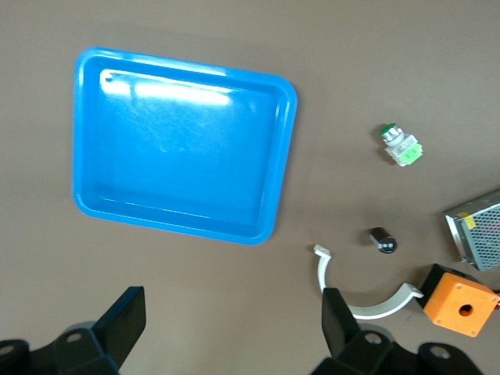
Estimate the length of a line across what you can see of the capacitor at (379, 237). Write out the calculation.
True size: about 4.9 cm
Edges: (371, 229), (393, 251)
Size in the image = sqrt((393 - 371)^2 + (251 - 229)^2) = 31 px
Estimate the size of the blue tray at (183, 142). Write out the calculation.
True size: about 33.2 cm
Edges: (74, 128), (285, 164)
Size in the image = sqrt((285 - 74)^2 + (164 - 128)^2) = 214 px
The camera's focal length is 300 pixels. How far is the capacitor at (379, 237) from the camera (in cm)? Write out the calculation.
Distance from the camera = focal length * true size / size in the image = 300 * 4.9 / 31 = 47.4 cm
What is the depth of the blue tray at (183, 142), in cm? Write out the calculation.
Distance from the camera = focal length * true size / size in the image = 300 * 33.2 / 214 = 46.5 cm
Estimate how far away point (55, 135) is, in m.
0.496
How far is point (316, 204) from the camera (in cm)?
50.0
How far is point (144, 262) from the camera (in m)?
0.541
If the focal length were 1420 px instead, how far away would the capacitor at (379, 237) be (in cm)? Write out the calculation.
Distance from the camera = focal length * true size / size in the image = 1420 * 4.9 / 31 = 224.5 cm
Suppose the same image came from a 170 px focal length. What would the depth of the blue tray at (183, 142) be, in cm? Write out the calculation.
Distance from the camera = focal length * true size / size in the image = 170 * 33.2 / 214 = 26.4 cm
